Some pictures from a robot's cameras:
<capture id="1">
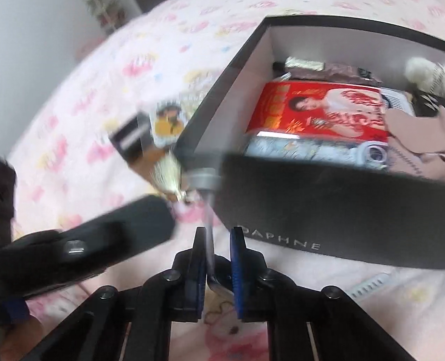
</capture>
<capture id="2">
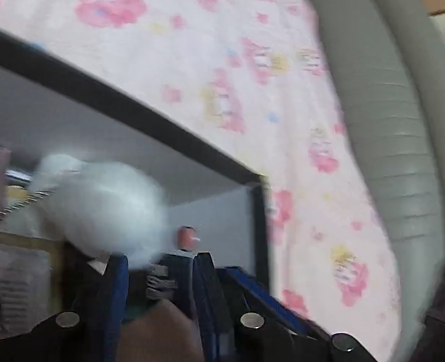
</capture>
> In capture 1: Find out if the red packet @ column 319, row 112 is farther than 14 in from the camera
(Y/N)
N
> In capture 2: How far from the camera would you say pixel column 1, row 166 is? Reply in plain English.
The estimated depth of pixel column 1, row 166 from the camera is 4.9 in.
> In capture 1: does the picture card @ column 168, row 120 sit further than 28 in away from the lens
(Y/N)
N
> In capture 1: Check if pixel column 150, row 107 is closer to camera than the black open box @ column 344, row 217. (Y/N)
N
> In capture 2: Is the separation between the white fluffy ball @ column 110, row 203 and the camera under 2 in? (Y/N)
N
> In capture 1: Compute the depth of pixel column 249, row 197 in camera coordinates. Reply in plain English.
Pixel column 249, row 197 is at a depth of 4.9 in.
